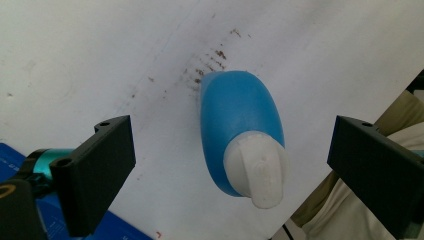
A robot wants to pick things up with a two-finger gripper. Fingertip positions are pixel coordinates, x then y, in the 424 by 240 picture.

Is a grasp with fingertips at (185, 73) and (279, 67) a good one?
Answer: No

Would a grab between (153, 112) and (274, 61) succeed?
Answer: No

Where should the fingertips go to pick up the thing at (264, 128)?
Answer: [[193, 144], [298, 127]]

